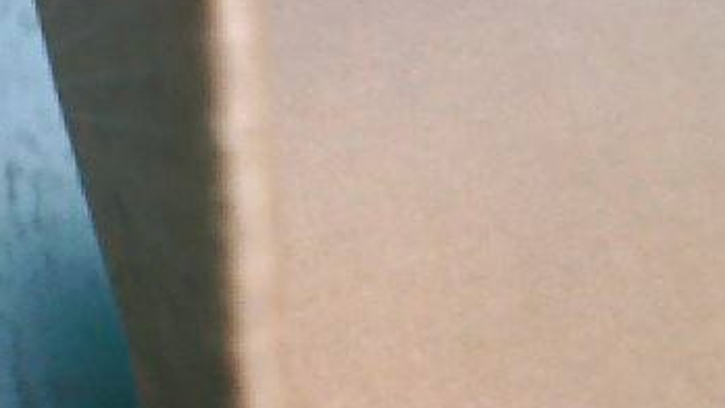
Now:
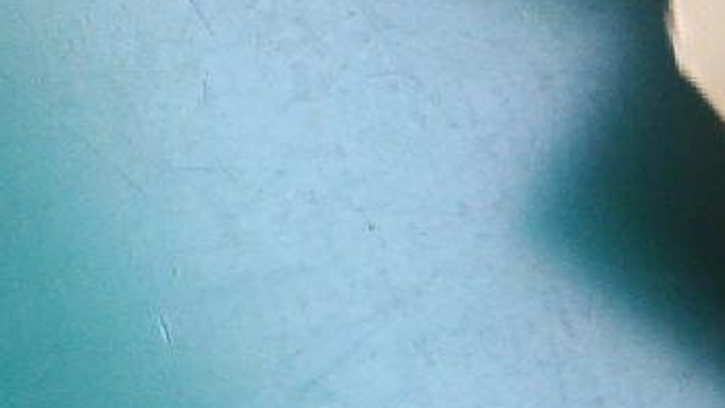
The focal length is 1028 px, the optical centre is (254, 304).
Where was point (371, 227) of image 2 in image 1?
out of view
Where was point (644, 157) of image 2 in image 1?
out of view
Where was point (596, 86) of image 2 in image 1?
out of view
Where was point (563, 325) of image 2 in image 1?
out of view
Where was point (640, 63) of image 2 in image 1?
out of view
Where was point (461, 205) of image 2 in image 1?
out of view
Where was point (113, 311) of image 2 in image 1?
out of view
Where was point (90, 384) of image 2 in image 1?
out of view
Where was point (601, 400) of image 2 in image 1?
out of view
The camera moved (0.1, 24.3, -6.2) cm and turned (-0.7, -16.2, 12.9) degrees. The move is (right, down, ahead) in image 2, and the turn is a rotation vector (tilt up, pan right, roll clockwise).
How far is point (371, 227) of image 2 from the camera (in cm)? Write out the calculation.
In image 1: out of view, so can't triangulate
Depth ≈ 27.9 cm
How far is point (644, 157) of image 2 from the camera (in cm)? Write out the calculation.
In image 1: out of view, so can't triangulate
Depth ≈ 27.8 cm
